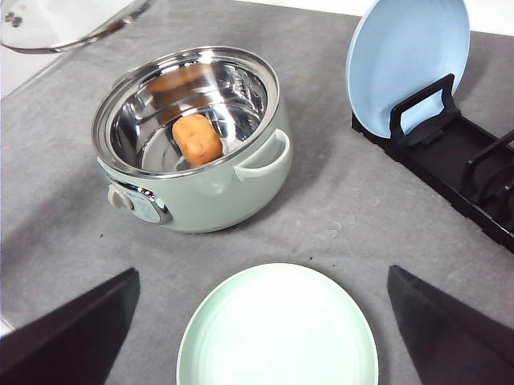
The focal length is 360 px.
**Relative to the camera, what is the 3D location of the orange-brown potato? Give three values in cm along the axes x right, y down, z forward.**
(-8.5, -6.9, 47.2)

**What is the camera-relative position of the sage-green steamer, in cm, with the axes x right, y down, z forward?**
(-7.0, 0.1, 40.5)

